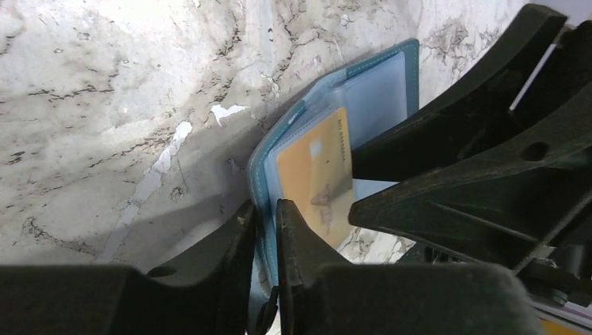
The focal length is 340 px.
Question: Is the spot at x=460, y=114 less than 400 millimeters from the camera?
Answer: yes

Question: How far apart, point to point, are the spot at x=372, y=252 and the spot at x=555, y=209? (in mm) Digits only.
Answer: 161

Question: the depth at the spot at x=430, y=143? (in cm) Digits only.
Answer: 18.9

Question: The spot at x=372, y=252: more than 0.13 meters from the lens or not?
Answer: yes

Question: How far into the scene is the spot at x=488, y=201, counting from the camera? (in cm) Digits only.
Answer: 15.7

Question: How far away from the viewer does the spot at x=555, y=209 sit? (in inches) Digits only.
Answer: 5.7

